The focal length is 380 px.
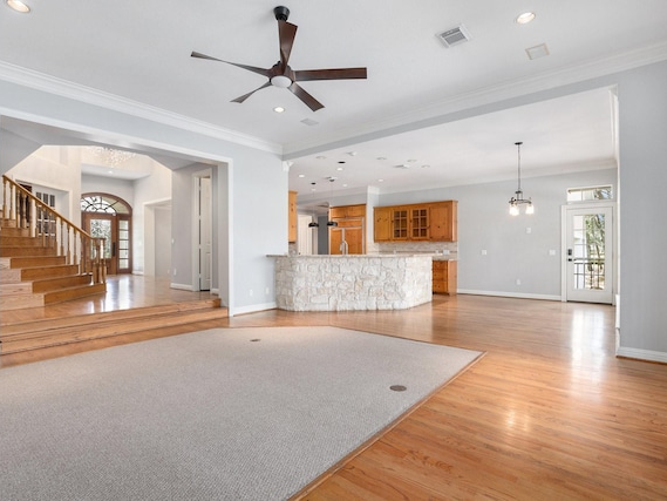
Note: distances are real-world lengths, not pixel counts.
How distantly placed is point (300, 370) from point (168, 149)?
371cm

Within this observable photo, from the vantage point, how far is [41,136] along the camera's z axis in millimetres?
5730

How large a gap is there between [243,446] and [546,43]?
4153 mm

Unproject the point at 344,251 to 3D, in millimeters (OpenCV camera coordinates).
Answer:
(286, 36, 10413)

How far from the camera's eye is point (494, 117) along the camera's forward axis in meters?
4.77

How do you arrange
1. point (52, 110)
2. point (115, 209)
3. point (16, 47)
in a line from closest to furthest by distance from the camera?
point (16, 47) → point (52, 110) → point (115, 209)

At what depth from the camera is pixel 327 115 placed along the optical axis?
533 cm

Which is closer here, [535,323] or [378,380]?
[378,380]

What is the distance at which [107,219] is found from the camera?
499 inches

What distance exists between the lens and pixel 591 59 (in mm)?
3801

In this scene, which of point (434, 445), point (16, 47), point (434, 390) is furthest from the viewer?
point (16, 47)

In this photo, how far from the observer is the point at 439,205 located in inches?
376

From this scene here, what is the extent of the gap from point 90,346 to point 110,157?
874 centimetres

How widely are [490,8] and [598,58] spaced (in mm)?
1579

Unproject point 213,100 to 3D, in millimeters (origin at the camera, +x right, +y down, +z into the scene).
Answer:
(-1522, -1905, 4744)

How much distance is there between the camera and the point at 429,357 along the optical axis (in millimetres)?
3814

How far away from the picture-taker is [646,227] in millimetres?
3618

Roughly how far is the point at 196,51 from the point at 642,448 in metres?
4.53

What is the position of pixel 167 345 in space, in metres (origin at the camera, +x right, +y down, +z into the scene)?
(-1.90, 1.09, 4.26)

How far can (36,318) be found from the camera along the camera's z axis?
14.4 feet

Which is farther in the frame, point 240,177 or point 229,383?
point 240,177

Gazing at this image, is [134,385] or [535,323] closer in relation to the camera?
[134,385]

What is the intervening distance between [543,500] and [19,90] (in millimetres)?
5612
